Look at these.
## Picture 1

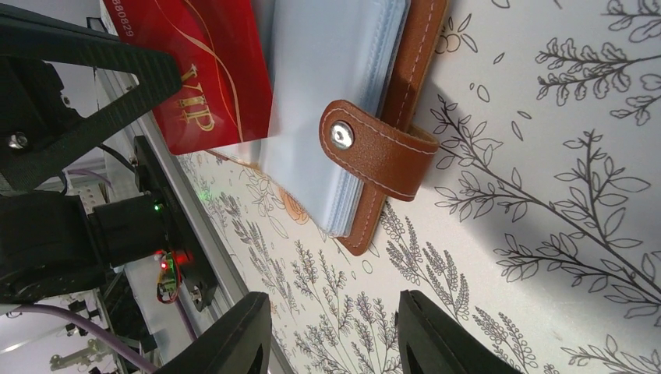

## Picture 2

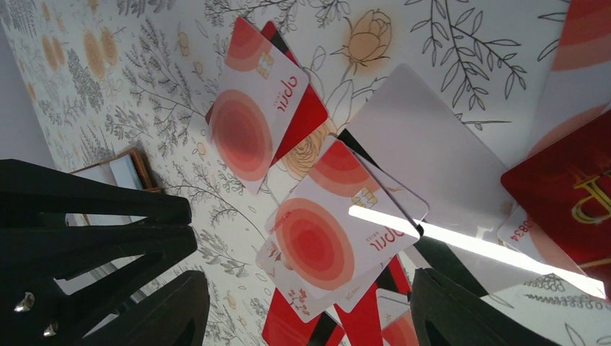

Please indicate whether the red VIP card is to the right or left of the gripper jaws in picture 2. right
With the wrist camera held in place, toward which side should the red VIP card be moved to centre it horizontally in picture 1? right
